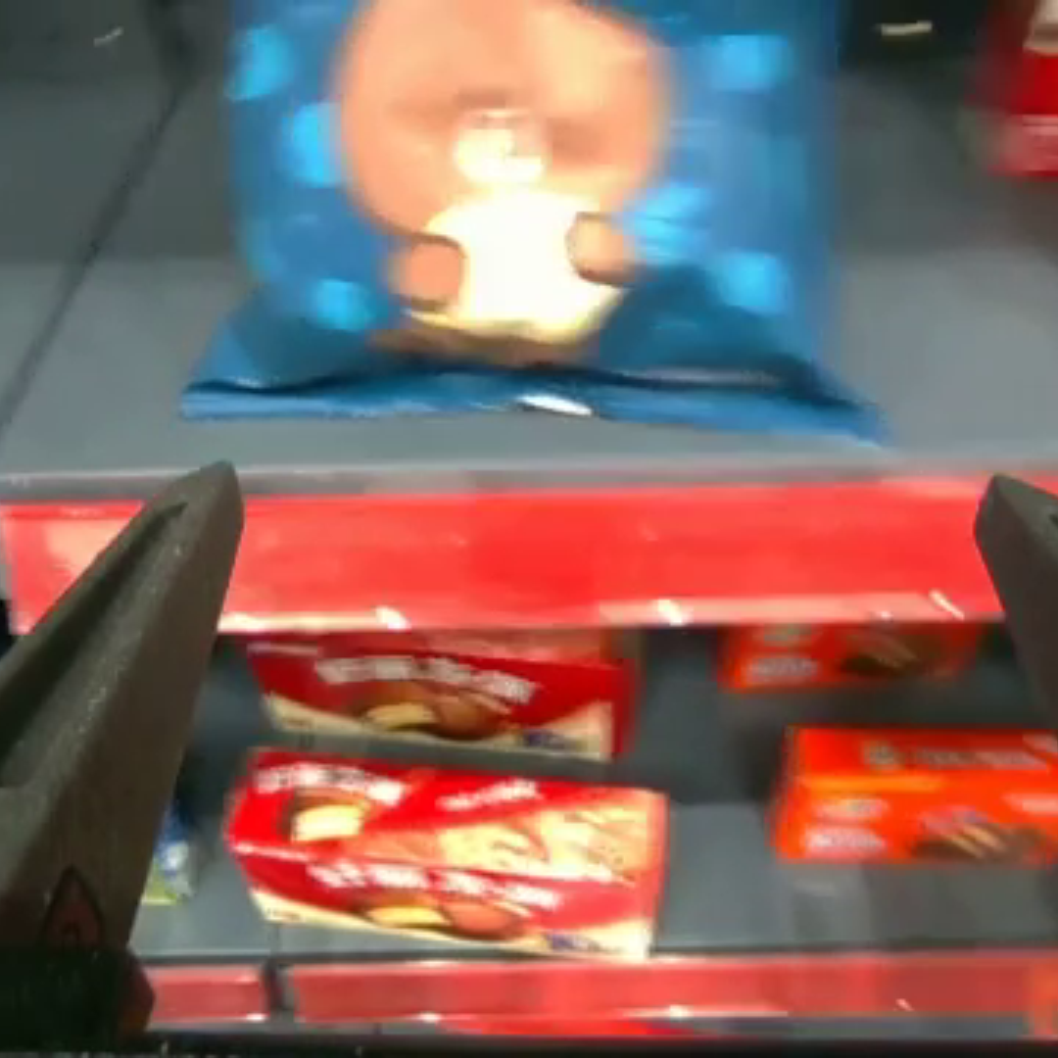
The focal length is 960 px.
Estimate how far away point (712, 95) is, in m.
0.253
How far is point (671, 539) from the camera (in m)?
0.291
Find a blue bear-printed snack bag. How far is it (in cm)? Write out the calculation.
Pixel: (530, 166)
Edges: (239, 200), (824, 218)
Span in the image = √((824 − 239)² + (218 − 200)²) = 585 px
Physical span ≈ 16.5 cm
Distance = focal length × physical span ÷ span in the image = 960 × 16.5 ÷ 585 = 27.1 cm
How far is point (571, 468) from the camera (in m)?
0.285
